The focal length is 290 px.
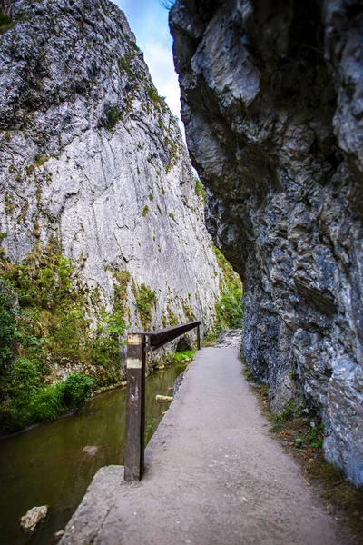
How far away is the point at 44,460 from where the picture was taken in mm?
6922

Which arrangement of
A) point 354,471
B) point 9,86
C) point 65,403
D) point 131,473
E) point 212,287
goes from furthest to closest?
point 212,287 → point 9,86 → point 65,403 → point 131,473 → point 354,471

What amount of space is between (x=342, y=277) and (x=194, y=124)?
484 cm

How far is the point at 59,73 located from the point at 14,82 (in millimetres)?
3476

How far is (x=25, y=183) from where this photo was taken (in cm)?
1502

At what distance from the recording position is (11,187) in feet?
47.2

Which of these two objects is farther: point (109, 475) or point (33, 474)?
point (33, 474)

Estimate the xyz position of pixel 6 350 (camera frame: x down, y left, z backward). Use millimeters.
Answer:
(2322, 5228, -8609)

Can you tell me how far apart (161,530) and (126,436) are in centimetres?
112

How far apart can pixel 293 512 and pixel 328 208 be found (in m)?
3.37

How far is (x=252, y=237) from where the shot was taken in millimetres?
7660

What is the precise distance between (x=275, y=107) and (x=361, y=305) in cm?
285

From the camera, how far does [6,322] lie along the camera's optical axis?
29.2 feet

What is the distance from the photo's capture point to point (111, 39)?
77.3ft

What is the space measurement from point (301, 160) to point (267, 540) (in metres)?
4.29

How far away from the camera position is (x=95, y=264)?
1559 cm

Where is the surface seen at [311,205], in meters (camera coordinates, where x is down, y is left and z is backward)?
(-0.93, -1.81, -4.00)

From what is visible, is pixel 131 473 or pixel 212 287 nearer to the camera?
pixel 131 473

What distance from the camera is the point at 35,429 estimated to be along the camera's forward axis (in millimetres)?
8656

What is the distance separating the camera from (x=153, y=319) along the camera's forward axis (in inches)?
701

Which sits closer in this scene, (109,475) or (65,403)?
(109,475)

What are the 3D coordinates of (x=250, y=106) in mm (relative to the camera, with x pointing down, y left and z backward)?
(-2395, -1004, -4160)

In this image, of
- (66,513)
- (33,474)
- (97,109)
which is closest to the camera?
(66,513)
